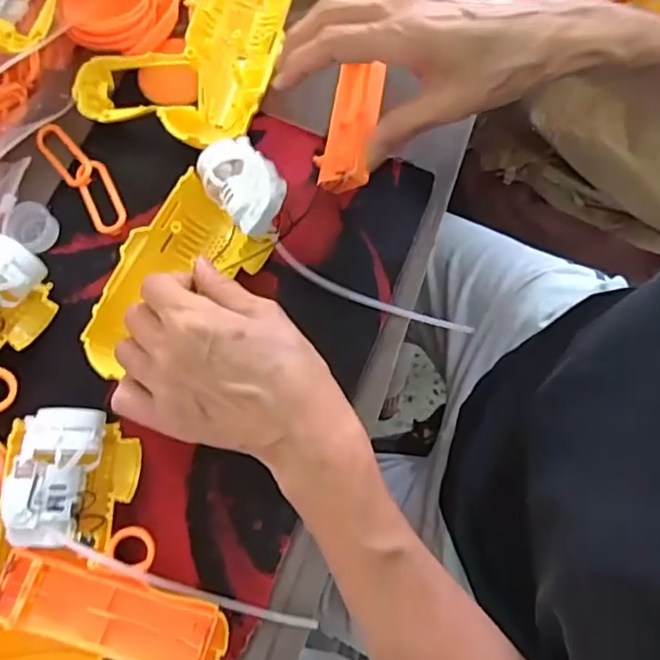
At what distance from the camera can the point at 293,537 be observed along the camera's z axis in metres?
0.339

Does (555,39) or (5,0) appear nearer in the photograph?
(555,39)

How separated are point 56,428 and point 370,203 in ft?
0.763

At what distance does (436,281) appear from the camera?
0.574 meters

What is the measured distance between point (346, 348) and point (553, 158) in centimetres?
43.6

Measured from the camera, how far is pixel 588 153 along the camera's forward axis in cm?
63.3

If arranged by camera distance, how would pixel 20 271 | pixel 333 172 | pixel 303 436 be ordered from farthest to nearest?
pixel 333 172 > pixel 20 271 > pixel 303 436

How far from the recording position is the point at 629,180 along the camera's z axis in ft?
2.030

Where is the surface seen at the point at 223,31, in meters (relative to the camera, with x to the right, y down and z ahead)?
(-0.073, -0.205, 0.394)

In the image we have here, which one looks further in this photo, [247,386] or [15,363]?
[15,363]

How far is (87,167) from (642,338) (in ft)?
1.119

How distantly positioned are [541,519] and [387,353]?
13.1cm

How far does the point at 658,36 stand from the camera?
0.298 meters

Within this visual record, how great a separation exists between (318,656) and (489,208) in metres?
0.536

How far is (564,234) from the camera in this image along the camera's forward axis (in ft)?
2.398

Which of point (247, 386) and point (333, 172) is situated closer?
point (247, 386)

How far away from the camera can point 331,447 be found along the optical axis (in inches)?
11.05

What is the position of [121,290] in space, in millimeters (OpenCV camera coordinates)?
(-122, -24, 344)

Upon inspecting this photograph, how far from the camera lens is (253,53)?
395mm

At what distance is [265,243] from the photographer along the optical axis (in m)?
0.354

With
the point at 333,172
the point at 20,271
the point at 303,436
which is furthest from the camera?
the point at 333,172

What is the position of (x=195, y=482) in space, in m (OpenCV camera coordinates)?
(-0.079, 0.089, 0.351)

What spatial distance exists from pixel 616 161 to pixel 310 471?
1.705 ft
